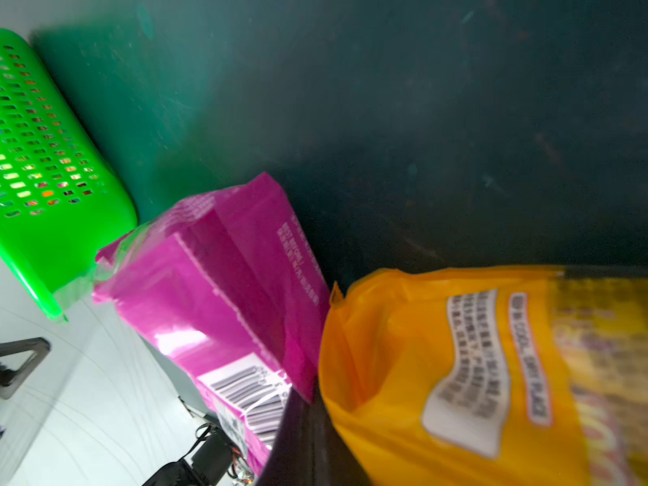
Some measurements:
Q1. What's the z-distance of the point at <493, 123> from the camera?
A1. 3.1 inches

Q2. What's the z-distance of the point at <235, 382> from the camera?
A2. 3.3 inches

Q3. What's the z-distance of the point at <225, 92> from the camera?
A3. 4.8 inches

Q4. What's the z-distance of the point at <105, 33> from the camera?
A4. 6.1 inches

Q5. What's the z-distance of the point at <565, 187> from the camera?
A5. 3.0 inches

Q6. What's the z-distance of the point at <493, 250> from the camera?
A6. 3.7 inches

